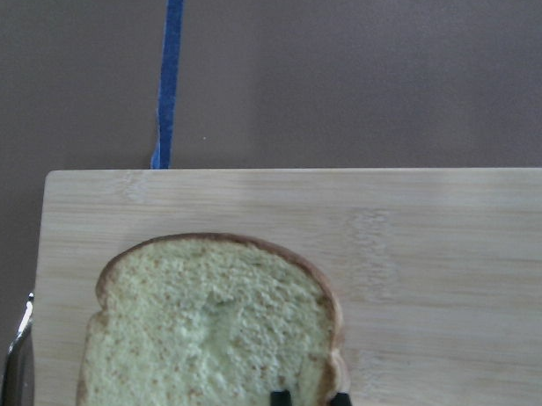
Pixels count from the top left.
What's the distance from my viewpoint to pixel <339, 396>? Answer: 5.7 inches
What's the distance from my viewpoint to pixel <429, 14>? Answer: 7.3 inches
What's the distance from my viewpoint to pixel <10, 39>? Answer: 9.7 inches
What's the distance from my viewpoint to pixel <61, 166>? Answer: 8.9 inches
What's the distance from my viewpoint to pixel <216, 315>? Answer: 6.4 inches
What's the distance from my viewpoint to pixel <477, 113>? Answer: 7.0 inches
